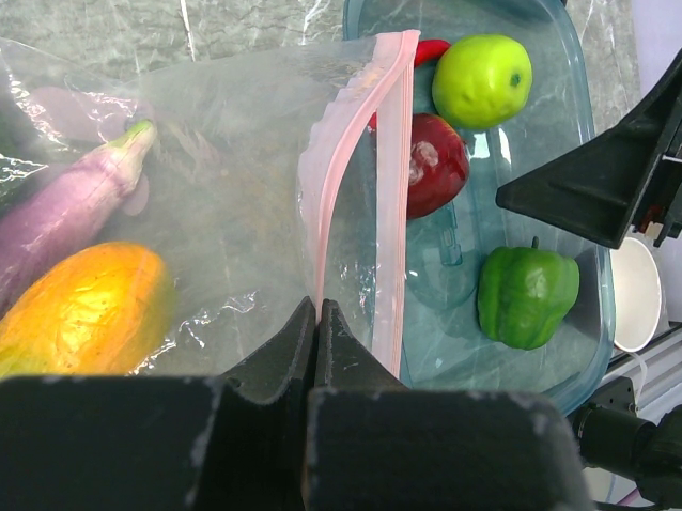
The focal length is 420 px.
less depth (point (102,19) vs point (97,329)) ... Point (97,329).
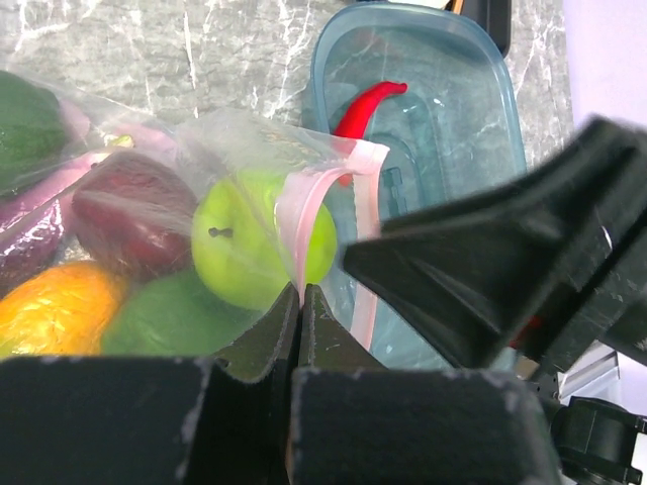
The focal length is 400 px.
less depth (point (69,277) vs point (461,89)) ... Point (69,277).
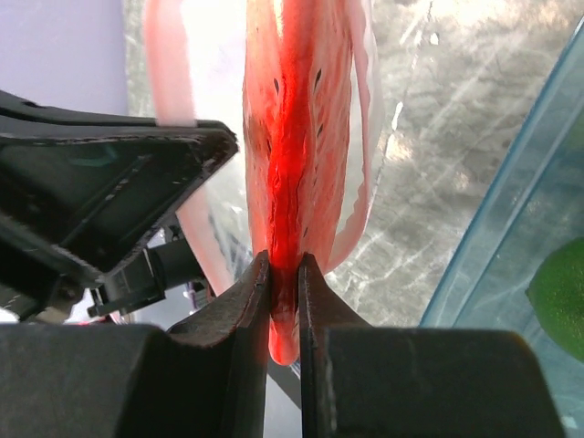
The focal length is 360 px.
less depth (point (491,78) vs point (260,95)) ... Point (260,95).
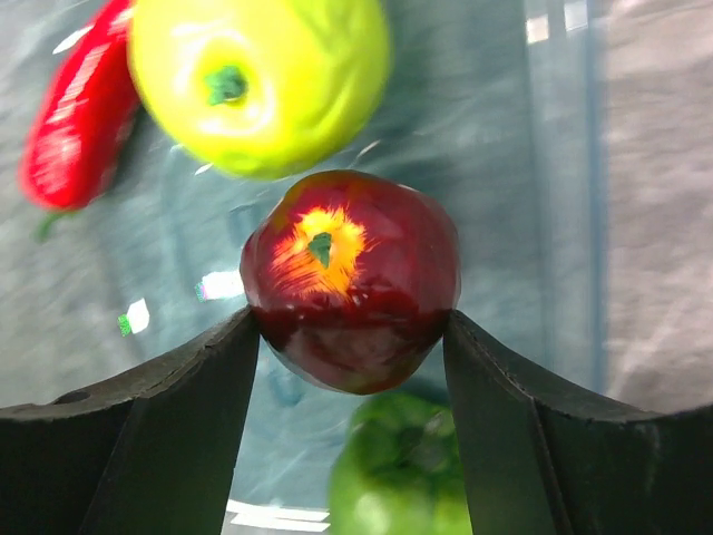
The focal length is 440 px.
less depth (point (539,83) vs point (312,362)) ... Point (312,362).
